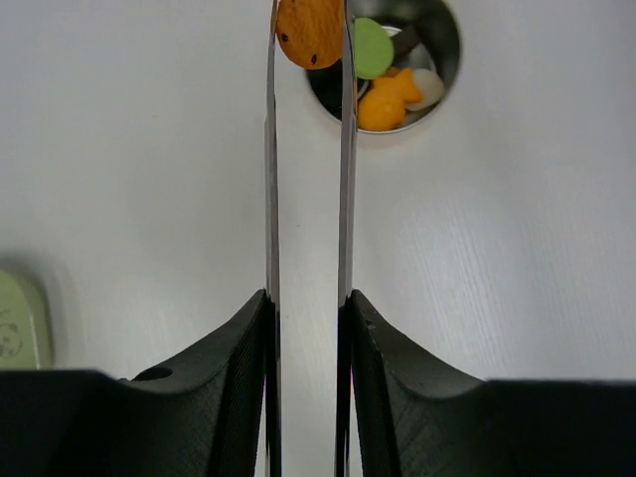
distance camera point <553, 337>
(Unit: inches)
About 13.0 in.
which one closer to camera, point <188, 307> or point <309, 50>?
Point <309, 50>.
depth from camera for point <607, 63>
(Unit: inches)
About 12.6 in.
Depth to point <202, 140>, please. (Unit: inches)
About 14.1 in.
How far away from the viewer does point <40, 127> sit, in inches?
About 14.8 in.
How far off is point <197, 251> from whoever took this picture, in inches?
About 14.3 in.
